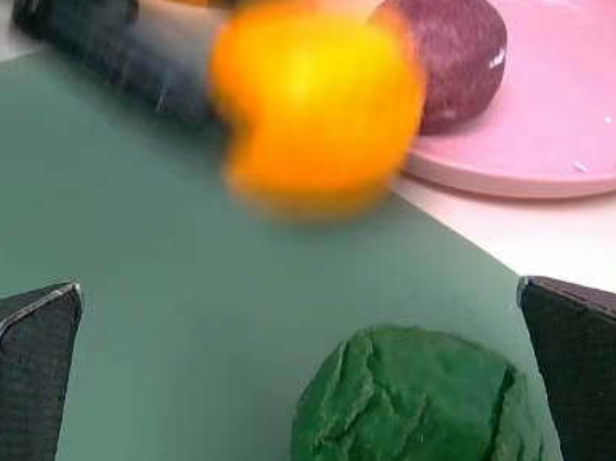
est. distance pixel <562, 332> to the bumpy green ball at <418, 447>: 6.1 cm
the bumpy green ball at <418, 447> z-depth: 14.3 cm
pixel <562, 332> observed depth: 9.3 cm
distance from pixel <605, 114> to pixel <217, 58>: 19.5 cm
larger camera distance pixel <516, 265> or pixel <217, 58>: Pixel <516, 265>
